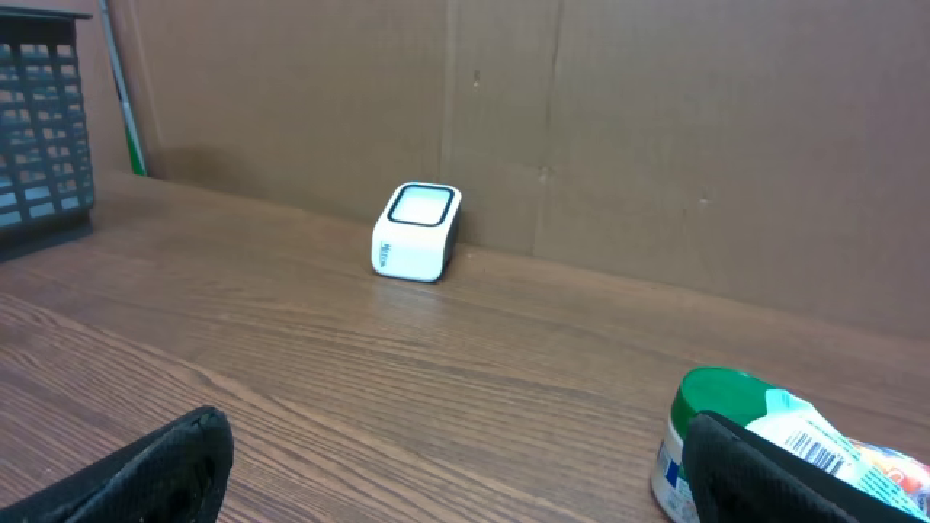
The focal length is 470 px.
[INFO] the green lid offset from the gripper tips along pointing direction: 15.1 cm.
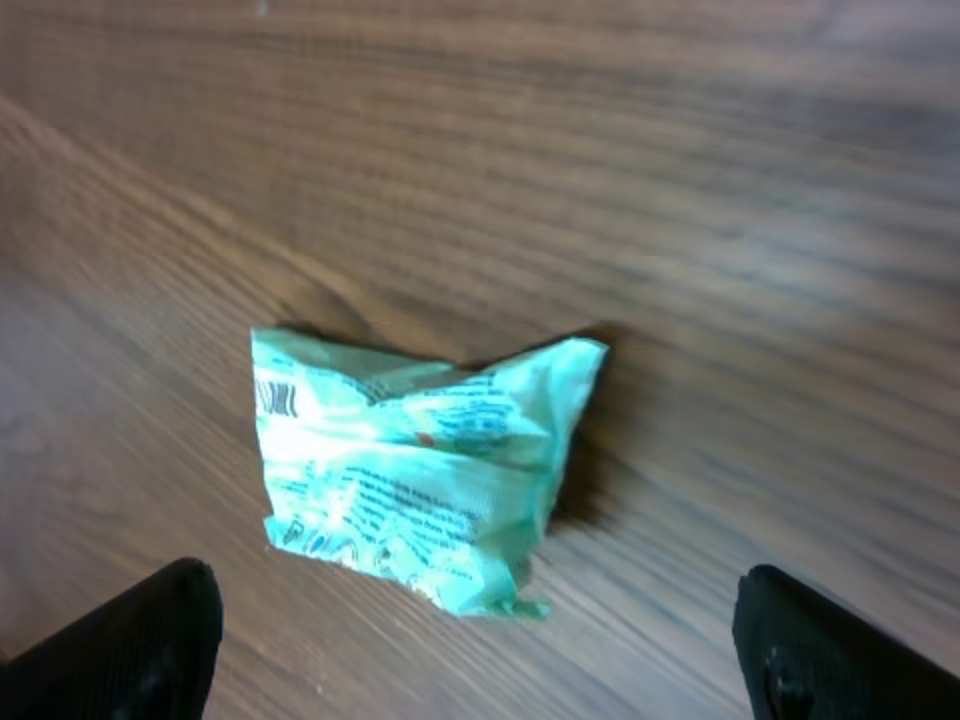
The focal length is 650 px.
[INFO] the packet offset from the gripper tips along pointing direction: 7.0 cm.
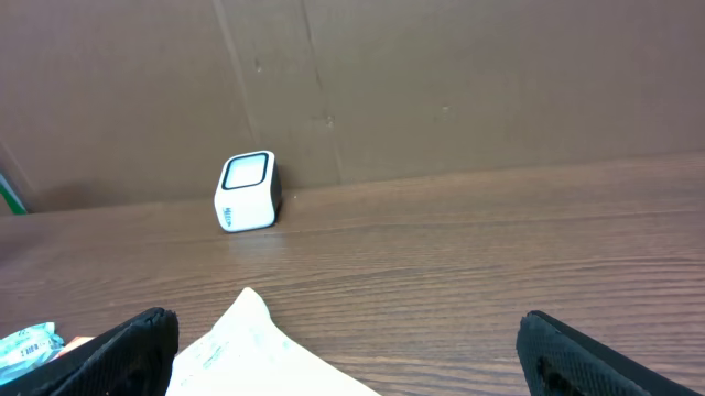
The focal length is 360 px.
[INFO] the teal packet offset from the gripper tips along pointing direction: 19.0 cm.
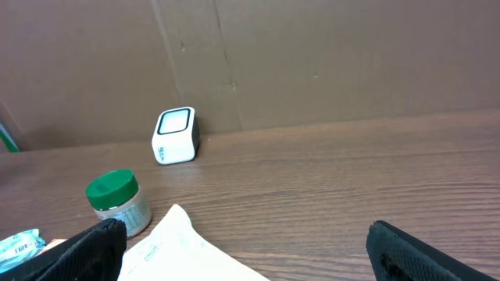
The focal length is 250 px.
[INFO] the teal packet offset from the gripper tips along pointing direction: 19.1 cm.
